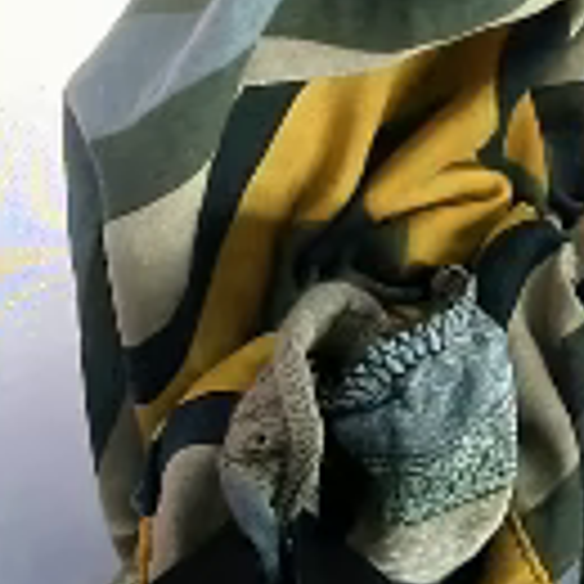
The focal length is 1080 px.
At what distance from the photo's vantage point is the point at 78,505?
25.4cm

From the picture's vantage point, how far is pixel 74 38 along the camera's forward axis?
21.8 centimetres

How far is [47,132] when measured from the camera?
0.219m

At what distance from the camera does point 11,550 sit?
0.240 m

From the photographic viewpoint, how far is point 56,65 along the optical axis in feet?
0.710

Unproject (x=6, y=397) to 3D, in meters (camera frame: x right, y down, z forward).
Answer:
(-0.061, 0.023, 0.228)

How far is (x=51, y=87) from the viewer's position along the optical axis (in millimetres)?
217

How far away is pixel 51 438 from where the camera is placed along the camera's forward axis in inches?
9.53

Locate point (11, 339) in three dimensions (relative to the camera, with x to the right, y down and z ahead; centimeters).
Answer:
(-5.9, 1.0, 22.5)

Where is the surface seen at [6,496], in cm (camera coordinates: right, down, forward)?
(-6.3, 4.5, 23.5)

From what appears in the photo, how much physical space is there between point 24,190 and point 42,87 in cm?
2.1

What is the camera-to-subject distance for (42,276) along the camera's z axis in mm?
228

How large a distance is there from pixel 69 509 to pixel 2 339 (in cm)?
5.1

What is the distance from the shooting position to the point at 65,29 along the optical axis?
216mm
